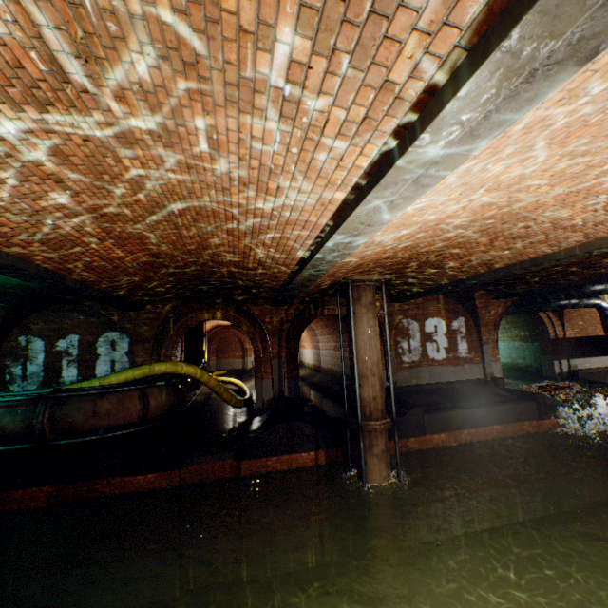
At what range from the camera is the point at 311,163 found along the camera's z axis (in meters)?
2.80

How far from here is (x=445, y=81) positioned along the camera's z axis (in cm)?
181

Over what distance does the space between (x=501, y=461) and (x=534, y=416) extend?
2.29 meters

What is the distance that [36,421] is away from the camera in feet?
22.8

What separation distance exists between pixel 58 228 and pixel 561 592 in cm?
1567

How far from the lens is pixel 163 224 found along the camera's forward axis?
14.8 feet

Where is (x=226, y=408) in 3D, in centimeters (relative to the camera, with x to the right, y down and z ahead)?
(-382, 518, 1501)

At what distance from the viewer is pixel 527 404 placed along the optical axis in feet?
39.8

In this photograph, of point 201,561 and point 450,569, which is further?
point 450,569

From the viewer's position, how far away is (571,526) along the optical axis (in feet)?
37.5

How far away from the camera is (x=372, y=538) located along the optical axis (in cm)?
844

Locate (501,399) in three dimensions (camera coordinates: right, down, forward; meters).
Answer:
(8.34, 4.04, 12.86)

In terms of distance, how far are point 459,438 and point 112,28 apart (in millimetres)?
13579

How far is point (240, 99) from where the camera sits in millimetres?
2184

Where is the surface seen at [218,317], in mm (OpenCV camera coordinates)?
(-3484, 558, 12320)

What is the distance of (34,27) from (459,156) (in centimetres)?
281

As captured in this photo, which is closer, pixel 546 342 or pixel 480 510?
pixel 480 510

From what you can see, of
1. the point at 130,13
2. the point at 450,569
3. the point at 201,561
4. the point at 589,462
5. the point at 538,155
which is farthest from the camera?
the point at 589,462

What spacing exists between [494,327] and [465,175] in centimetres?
1414

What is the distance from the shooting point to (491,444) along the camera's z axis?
11133 mm

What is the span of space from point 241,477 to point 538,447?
11.5 meters

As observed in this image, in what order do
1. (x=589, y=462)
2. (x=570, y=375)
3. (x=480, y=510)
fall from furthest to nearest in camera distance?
(x=570, y=375) → (x=589, y=462) → (x=480, y=510)
